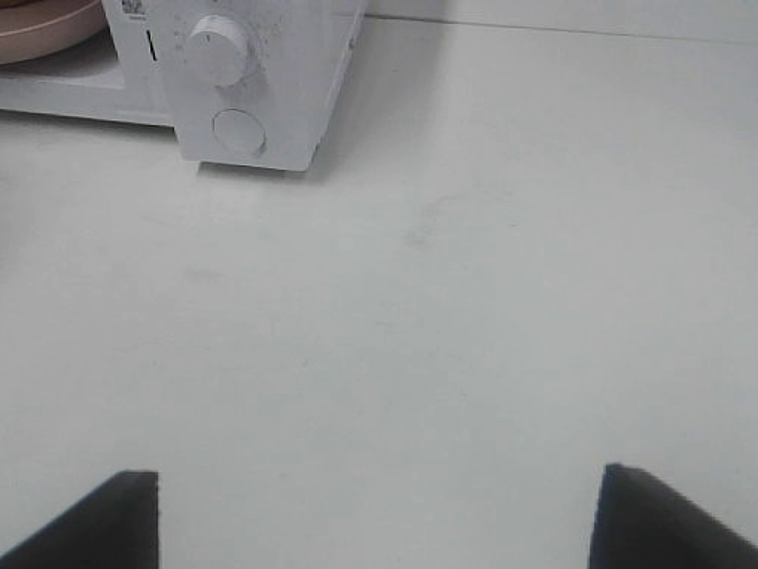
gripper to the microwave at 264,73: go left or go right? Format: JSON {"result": "left"}
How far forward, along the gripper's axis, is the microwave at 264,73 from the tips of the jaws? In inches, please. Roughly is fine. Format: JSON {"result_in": 15}
